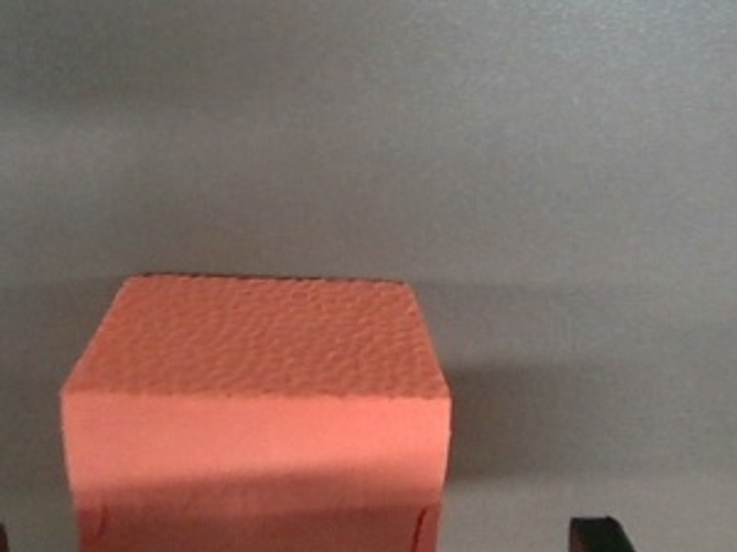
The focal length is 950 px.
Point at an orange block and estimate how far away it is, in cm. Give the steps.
Position in the image: (259, 418)
Edge pixels: (77, 510), (438, 510)
Apparent size = 438 - 77 = 361 px
Physical size ≈ 5.6 cm
Distance = focal length * physical size / apparent size = 950 * 5.6 / 361 = 14.7 cm
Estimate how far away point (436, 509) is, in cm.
14.8
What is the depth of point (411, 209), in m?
0.19
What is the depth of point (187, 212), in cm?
18.9
